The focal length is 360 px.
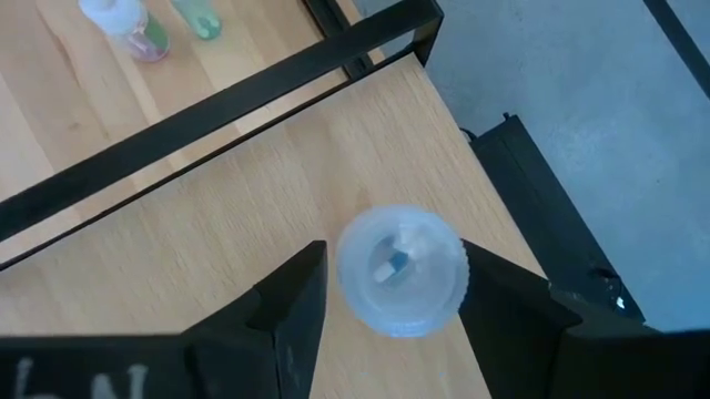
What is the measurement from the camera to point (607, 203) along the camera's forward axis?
3.887 ft

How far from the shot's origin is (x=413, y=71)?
0.497 ft

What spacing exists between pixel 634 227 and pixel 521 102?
0.56 meters

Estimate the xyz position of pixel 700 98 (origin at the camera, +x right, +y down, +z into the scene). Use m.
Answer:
(1.200, -0.346, 1.234)

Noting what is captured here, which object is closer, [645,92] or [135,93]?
[135,93]

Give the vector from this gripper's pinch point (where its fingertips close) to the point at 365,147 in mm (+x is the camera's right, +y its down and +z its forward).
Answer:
(-5, -39, 39)

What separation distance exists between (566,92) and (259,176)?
134.6cm

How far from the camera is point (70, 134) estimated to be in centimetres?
28.6

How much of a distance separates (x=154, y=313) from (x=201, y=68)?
0.22m

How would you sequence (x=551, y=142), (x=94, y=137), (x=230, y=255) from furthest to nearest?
(x=551, y=142)
(x=94, y=137)
(x=230, y=255)

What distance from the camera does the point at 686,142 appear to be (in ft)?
4.00

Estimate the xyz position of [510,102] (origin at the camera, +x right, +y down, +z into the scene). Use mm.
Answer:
(522, -317, 1187)

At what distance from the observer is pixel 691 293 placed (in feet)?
3.87

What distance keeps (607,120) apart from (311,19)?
127.7 centimetres

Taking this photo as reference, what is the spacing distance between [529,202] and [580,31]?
36.93 inches

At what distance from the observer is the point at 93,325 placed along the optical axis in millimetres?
137

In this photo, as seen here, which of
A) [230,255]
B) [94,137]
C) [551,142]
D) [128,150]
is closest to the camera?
[128,150]

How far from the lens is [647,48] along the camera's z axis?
123.6cm

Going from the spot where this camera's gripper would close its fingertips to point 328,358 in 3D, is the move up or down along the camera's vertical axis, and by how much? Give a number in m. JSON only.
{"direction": "down", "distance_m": 0.045}

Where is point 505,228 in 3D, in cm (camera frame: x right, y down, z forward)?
(6.3, 1.3, 14.8)

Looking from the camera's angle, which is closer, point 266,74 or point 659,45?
point 266,74

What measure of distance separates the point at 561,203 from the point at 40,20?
74.7 centimetres

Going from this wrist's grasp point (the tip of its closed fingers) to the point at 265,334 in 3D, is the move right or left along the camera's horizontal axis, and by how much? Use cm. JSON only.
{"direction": "left", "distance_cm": 2.5}

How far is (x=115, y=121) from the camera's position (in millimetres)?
288

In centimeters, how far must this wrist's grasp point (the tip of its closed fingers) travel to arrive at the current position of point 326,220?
4.3

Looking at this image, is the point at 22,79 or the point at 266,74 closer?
the point at 266,74

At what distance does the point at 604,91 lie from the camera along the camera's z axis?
1213mm
